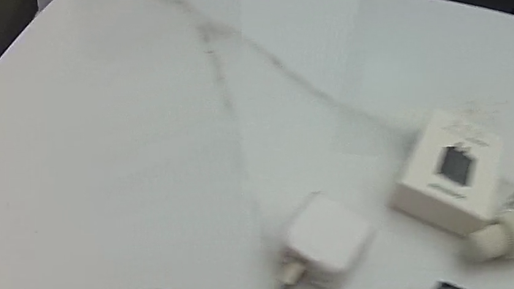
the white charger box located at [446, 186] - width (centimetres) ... 5.5
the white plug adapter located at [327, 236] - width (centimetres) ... 3.9
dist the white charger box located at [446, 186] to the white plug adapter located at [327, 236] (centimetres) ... 8.0
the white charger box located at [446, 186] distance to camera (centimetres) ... 26.3
